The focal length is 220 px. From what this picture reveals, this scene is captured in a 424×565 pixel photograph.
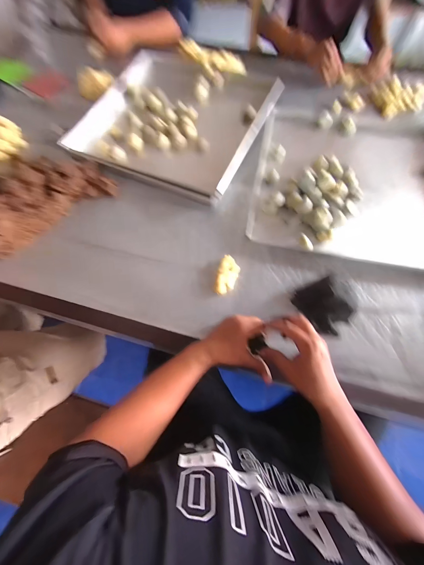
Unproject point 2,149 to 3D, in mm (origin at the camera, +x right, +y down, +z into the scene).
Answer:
(-662, -422, 702)

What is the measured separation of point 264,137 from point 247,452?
0.76 metres

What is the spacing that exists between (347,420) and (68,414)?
0.73 m

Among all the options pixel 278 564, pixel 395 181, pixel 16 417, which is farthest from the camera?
pixel 395 181

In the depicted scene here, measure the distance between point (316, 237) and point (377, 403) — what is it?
38.5 cm

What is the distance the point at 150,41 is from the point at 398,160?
0.97 meters

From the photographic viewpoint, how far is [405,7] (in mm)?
1140

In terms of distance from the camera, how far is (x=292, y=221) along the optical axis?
0.57m

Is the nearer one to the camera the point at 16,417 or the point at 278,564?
the point at 278,564

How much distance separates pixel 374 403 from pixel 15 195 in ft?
3.17

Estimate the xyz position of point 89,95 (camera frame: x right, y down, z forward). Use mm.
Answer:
(-443, -678, 802)

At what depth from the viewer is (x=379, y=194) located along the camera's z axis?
69.2 cm

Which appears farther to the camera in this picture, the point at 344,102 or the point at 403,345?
the point at 344,102

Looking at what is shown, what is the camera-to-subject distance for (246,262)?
0.55 metres

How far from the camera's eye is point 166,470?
9.81 inches

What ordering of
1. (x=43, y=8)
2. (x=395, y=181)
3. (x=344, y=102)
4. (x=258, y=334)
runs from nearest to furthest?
(x=258, y=334) < (x=395, y=181) < (x=344, y=102) < (x=43, y=8)

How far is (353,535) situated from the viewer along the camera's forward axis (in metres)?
0.23

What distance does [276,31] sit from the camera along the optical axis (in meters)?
0.91

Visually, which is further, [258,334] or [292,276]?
[292,276]

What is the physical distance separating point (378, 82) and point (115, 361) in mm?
1658

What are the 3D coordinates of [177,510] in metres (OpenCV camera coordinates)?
(-0.031, 0.203, 0.198)

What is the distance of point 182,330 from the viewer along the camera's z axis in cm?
50.7

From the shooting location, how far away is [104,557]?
152 millimetres
